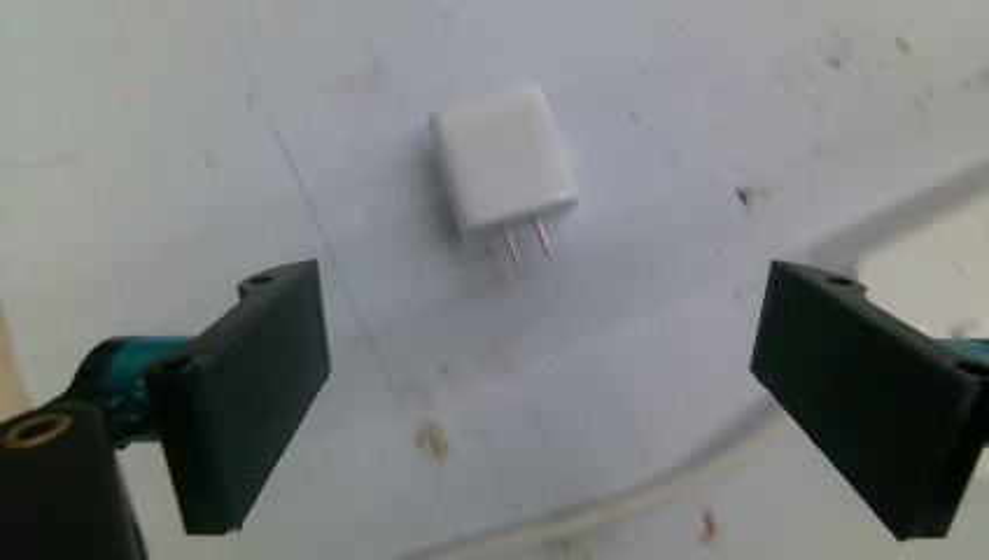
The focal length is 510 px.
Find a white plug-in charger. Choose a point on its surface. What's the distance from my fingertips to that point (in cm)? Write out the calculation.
Where the fingertips would meet: pixel (537, 313), depth ≈ 11.4 cm
White plug-in charger: pixel (495, 138), depth ≈ 18.9 cm
Forward = object depth - fingertip depth = 18.9 - 11.4 = 7.5 cm
Right of the fingertips ≈ -0.9 cm
Down from the fingertips ≈ -6.0 cm
Straight-line distance = sqrt(forward^2 + right^2 + down^2) = sqrt(7.5^2 + (-0.9)^2 + (-6.0)^2) = 9.6 cm
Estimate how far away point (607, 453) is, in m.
0.20
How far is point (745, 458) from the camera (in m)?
0.20
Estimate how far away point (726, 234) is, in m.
0.21
